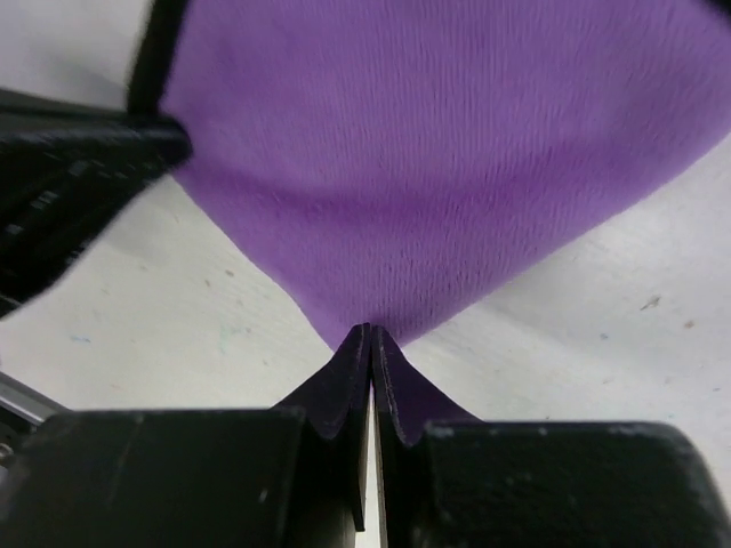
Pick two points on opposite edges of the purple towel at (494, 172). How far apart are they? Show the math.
Real size ≈ 17.0 cm
Edges: (179, 172), (679, 172)
Size in the image = 679 − 179 = 500 px
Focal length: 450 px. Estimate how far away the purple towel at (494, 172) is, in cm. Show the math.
Distance = focal length × real size ÷ size in the image = 450 × 17.0 ÷ 500 = 15.3 cm
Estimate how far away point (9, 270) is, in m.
0.142
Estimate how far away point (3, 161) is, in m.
0.122
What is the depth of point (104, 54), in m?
0.168
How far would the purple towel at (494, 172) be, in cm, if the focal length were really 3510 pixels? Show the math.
Distance = focal length × real size ÷ size in the image = 3510 × 17.0 ÷ 500 = 119.3 cm
